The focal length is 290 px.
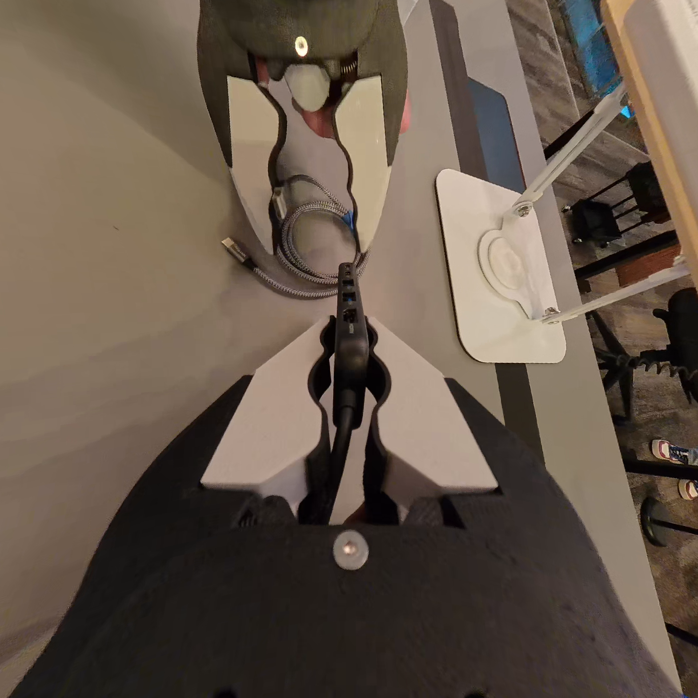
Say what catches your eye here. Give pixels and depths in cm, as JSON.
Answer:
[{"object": "wooden board", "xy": [648, 103], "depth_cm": 19.1}, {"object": "dark grey hub", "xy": [349, 340], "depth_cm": 9.8}, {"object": "coil", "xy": [295, 270], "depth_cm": 23.1}]

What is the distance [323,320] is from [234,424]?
60mm

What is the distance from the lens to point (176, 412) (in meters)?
0.182

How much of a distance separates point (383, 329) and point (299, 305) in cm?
12.5

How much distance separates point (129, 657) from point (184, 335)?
7.11 inches

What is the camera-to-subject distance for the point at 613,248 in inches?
85.19

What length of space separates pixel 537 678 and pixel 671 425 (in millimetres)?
2926

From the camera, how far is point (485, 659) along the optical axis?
0.128 ft

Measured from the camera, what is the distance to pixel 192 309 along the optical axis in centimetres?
19.9

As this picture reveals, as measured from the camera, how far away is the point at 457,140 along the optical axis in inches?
14.32

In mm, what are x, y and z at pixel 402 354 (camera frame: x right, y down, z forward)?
(19, 2, 105)

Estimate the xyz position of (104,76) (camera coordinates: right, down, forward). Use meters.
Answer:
(-0.175, -0.194, 0.209)

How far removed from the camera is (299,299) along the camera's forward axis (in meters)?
0.232

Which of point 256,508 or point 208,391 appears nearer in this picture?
point 256,508

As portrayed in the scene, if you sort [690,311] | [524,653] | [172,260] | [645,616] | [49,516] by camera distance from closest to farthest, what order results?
[524,653] < [49,516] < [172,260] < [645,616] < [690,311]

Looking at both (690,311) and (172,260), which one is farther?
(690,311)

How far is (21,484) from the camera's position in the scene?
0.148m

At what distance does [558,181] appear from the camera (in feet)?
6.823
